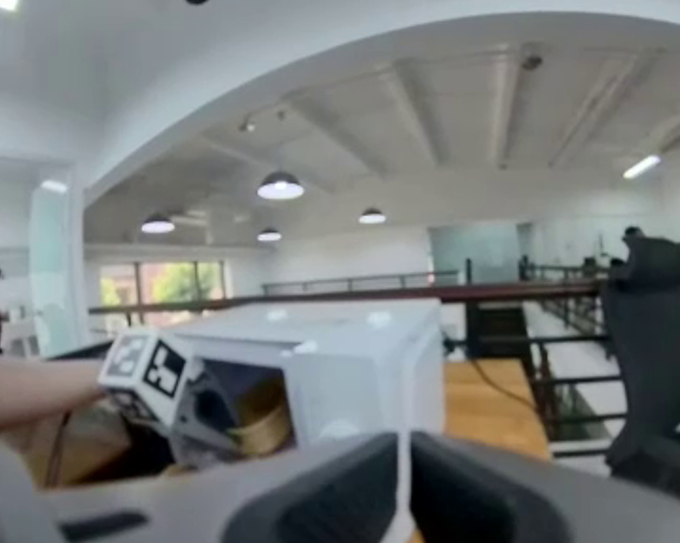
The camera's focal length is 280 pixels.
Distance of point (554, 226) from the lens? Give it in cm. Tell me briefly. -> Roughly 536.6 cm.
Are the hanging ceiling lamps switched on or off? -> Switched on
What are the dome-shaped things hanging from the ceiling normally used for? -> They are lamps, used to light up the room.
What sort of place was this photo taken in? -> It is a bright indoor space with white walls, a high ceiling and dark railings, like an office or workshop.
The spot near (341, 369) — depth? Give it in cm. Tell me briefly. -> Its depth is about 22.7 cm.
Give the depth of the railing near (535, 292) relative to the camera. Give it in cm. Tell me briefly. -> Approximately 91.5 cm.
